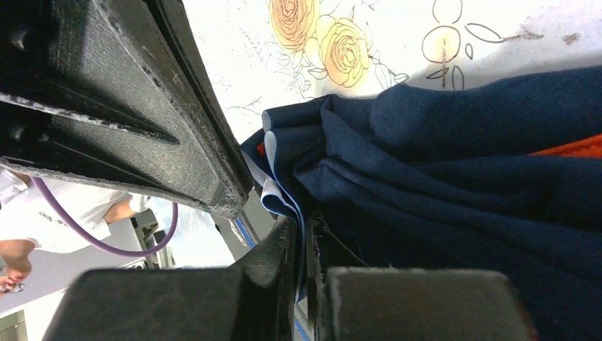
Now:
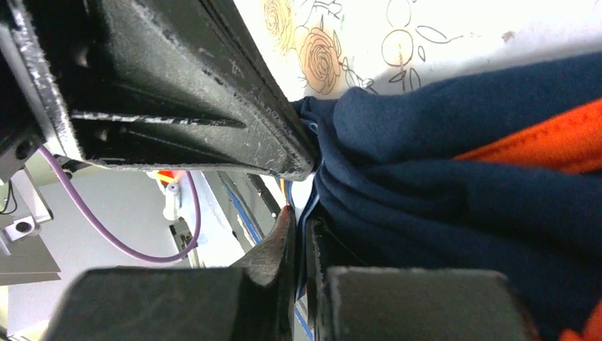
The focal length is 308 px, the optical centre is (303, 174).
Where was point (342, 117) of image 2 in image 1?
[385, 113]
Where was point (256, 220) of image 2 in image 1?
[245, 214]
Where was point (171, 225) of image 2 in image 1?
[133, 217]
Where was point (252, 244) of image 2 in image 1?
[240, 238]
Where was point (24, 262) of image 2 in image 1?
out of view
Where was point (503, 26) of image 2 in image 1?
[567, 29]
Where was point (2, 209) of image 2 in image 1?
out of view
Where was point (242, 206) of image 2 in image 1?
hidden
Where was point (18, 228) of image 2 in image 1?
out of view
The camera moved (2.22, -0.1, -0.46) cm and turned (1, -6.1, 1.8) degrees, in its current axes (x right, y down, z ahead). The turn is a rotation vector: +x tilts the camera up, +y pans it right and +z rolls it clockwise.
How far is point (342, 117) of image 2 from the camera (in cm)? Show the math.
Match in image 1: (385, 113)
Lens distortion: small
Corrected for the turn = (385, 113) rotated by (-1, 6.1, -1.8) degrees = (419, 113)
Parallax in x = 419 - 342 = 77 px
Pixels from centre = 419 - 303 = 116 px
Depth = (focal length * move right - pixels from centre * move ahead) / parallax = (308 * 2.22 - 116 * (-0.46)) / 77 = (683.76 - (-53.36)) / 77 = 737.12 / 77 = 9.6 cm
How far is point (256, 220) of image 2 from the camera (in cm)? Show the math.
Match in image 1: (245, 214)
Lens distortion: small
Corrected for the turn = (245, 214) rotated by (-1, 6.1, -1.8) degrees = (280, 220)
Parallax in x = 280 - 256 = 24 px
Pixels from centre = 280 - 303 = -23 px
Depth = (focal length * move right - pixels from centre * move ahead) / parallax = (308 * 2.22 - (-23) * (-0.46)) / 24 = (683.76 - 10.58) / 24 = 673.18 / 24 = 28.0 cm
